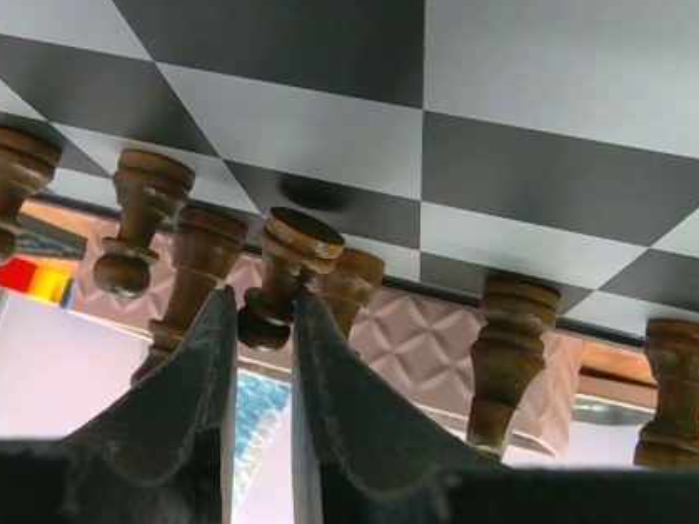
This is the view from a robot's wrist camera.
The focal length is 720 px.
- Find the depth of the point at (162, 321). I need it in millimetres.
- 168 mm.
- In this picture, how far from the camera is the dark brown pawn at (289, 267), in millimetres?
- 137 mm.
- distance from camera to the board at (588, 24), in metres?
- 0.062 m.
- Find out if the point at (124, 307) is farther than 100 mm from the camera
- Yes.
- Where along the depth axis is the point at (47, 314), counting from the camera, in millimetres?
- 789 mm.
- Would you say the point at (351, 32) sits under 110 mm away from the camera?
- Yes.
